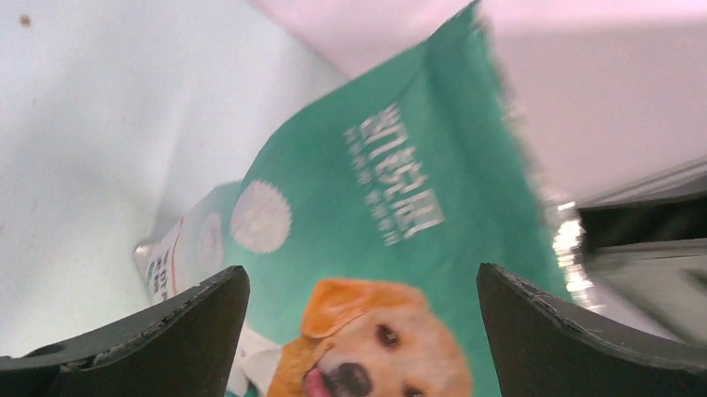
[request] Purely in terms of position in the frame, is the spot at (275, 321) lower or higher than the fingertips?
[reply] lower
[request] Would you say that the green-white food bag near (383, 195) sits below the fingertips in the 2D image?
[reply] no
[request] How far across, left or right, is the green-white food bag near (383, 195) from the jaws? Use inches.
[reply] right by 0.4 inches
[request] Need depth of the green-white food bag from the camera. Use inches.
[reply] 7.9 inches
